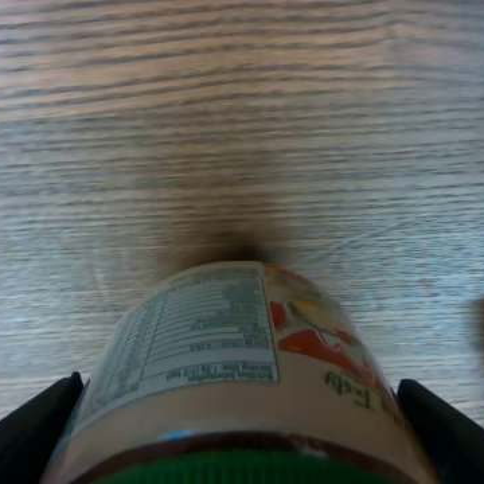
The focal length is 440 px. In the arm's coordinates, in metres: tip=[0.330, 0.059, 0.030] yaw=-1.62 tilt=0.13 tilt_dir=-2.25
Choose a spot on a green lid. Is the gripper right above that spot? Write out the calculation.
Green lid: at (218, 465)
Going straight down, the gripper lands at: (224, 289)
Gap right in the picture: about -0.005 m
Gap up in the picture: about 0.025 m, ignoring height (the point only appears below the landing spot because of the viewpoint)
Picture right, in the arm's axes = (cos(yaw), sin(yaw)) = (cos(-1.62), sin(-1.62)) = (-0.049, -0.999)
Picture up, in the arm's axes = (-sin(yaw), cos(yaw)) = (0.999, -0.049)
Move = gap right * picture right + gap up * picture up = -0.005 * (-0.049, -0.999) + 0.025 * (0.999, -0.049) = (0.025, 0.004) m
Target = tip + move = (0.330, 0.059) + (0.025, 0.004) = (0.355, 0.063) m
Distance to move = sqrt(0.025^2 + 0.004^2) = 0.025 m
Lined up (within 0.02 m)? 0.025 >= 0.02, so no
